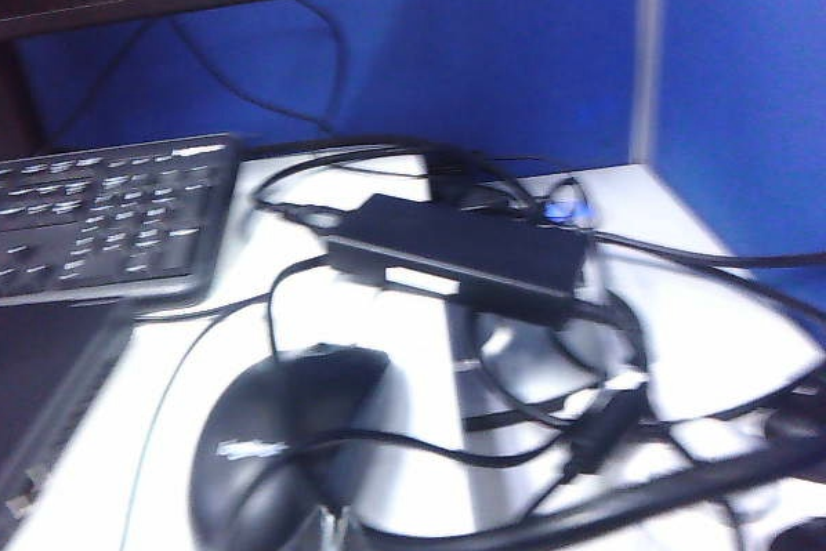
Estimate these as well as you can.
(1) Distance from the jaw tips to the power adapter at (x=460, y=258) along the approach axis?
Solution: 201 millimetres
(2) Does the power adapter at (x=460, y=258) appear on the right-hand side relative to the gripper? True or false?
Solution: true
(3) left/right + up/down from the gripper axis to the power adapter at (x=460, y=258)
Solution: 38 millimetres to the right, 71 millimetres down
